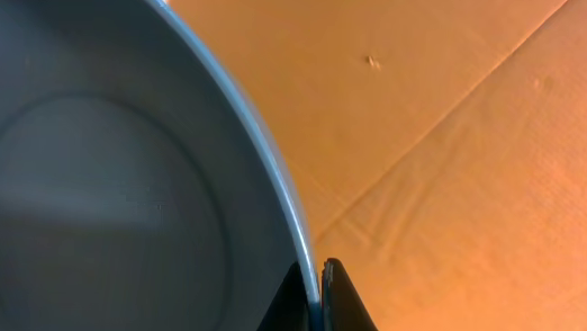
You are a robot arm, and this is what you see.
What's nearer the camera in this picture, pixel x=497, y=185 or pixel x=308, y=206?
pixel x=497, y=185
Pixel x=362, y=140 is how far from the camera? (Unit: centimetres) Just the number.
50
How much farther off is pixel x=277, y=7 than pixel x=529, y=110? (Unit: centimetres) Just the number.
7
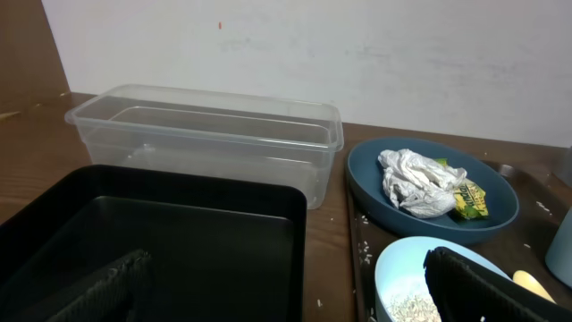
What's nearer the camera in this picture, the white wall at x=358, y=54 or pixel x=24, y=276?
pixel x=24, y=276
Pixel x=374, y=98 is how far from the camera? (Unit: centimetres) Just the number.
58
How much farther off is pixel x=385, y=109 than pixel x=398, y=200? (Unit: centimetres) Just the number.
23
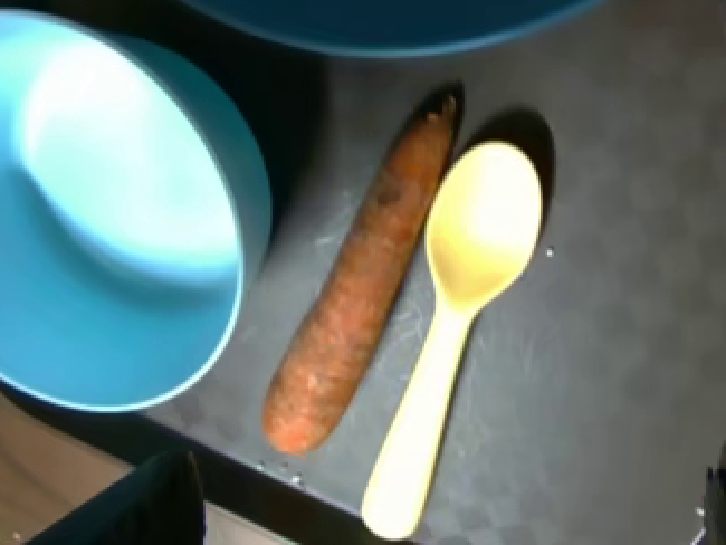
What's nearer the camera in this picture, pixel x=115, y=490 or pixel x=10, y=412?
pixel x=115, y=490
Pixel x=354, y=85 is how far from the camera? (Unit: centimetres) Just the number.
22
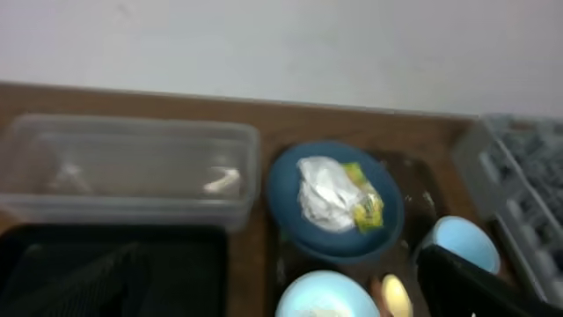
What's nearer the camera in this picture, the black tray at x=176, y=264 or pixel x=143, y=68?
black tray at x=176, y=264
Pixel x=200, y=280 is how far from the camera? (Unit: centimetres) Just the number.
37
